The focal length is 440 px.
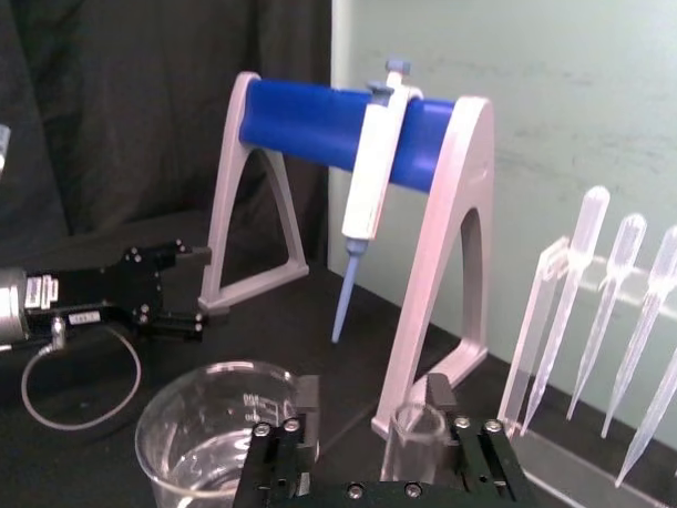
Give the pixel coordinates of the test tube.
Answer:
(413, 434)

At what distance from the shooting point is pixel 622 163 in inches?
23.99

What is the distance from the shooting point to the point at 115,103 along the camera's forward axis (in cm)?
70.3

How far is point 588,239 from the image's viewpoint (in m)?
0.28

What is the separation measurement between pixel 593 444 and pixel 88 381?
1.566ft

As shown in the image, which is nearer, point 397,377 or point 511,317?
point 397,377

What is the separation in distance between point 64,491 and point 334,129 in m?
0.37

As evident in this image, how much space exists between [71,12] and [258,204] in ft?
1.54

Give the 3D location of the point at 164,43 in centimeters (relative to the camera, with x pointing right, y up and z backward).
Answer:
(-28.6, 34.5, -71.1)

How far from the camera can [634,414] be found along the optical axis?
0.71 metres

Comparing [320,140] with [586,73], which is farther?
[586,73]

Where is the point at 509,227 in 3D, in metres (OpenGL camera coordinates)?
(0.300, 0.046, -0.764)

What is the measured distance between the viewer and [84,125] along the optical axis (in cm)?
68.9

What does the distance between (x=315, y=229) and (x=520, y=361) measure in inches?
30.87

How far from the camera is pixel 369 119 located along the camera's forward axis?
0.33m

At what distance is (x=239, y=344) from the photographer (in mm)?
500

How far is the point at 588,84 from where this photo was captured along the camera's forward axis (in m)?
0.61

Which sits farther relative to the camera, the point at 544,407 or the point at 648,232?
the point at 648,232
